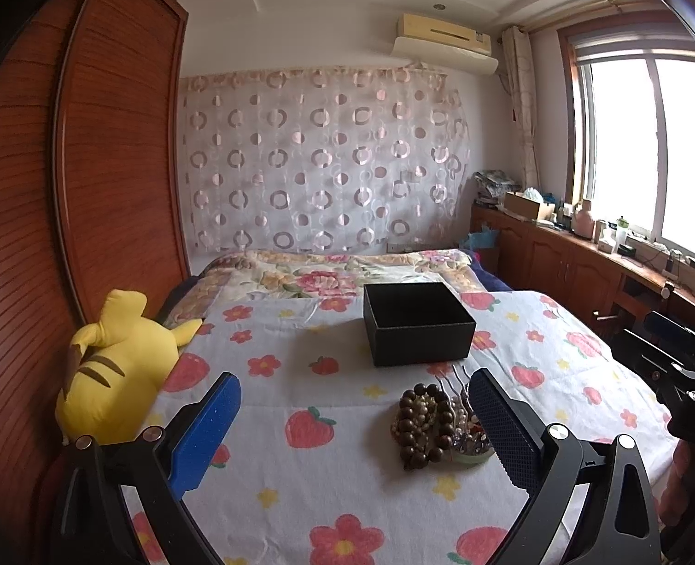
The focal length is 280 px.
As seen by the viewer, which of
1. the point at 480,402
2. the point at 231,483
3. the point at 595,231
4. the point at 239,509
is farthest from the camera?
the point at 595,231

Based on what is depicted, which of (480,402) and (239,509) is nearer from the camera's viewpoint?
(480,402)

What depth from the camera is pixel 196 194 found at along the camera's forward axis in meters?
1.944

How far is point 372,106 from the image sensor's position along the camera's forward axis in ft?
6.078

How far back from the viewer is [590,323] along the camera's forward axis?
1068 mm

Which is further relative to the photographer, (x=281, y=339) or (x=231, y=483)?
(x=281, y=339)

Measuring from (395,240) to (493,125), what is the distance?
141.1 cm

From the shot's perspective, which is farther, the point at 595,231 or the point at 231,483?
the point at 595,231

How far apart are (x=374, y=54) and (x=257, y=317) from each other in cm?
225.0

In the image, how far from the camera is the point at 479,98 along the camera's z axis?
1.870 metres

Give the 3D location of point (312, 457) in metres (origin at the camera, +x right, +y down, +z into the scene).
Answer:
(-0.032, 0.156, 0.218)

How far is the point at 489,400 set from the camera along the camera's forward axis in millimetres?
87

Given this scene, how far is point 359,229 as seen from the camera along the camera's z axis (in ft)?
7.318

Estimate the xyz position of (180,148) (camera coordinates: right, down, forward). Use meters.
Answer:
(-1.317, -1.068, 1.772)

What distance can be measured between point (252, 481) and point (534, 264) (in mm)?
1877

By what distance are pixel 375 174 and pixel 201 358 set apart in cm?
200.5

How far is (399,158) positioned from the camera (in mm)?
2029

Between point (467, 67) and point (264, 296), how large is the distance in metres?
2.342

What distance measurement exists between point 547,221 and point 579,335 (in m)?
1.577

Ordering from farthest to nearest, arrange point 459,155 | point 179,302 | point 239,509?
point 459,155 → point 179,302 → point 239,509

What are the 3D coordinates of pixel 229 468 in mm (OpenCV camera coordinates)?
(-107, 165, 198)

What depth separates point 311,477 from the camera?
0.649ft

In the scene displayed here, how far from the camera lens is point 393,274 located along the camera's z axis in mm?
1328
